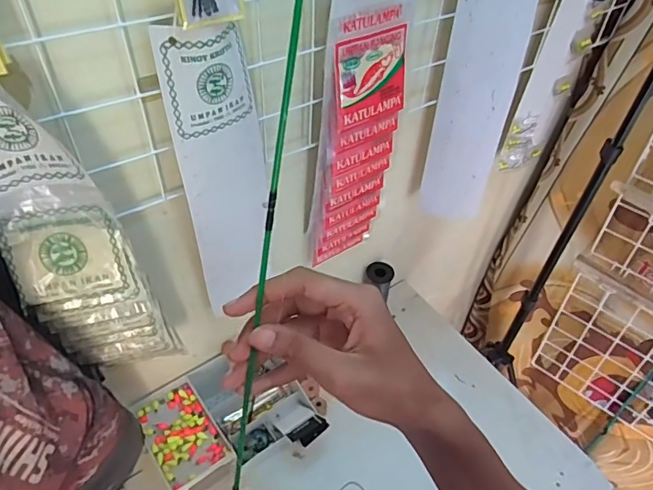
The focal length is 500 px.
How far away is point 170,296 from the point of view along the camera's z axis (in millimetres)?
629

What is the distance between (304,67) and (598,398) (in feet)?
3.252

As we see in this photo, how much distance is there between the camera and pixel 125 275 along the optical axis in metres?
0.467

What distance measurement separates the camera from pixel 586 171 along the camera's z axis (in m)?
0.930

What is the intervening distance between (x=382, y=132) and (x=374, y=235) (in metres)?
0.250

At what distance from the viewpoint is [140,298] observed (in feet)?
1.611

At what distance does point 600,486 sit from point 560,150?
0.596m

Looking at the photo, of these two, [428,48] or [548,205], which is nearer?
[428,48]

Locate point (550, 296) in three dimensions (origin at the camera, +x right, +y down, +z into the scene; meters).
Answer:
(0.527, 0.121, 1.150)

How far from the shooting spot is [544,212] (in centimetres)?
103.9

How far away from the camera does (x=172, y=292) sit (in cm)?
62.7

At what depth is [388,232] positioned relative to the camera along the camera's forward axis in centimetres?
85.9

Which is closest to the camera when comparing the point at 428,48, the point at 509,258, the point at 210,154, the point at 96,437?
the point at 210,154

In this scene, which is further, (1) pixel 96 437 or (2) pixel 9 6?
(1) pixel 96 437

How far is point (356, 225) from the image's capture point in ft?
2.443

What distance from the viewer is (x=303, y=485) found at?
0.735 metres

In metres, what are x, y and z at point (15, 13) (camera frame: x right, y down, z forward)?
(-0.212, -0.159, 0.357)

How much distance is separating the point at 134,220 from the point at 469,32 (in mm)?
444

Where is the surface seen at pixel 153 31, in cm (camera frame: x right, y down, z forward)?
(-13.7, -17.1, 40.9)

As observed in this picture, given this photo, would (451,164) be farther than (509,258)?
No

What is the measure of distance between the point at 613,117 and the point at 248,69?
68.7cm

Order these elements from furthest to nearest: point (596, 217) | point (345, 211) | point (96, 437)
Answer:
1. point (596, 217)
2. point (345, 211)
3. point (96, 437)

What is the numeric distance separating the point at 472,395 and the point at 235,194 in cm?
54.0
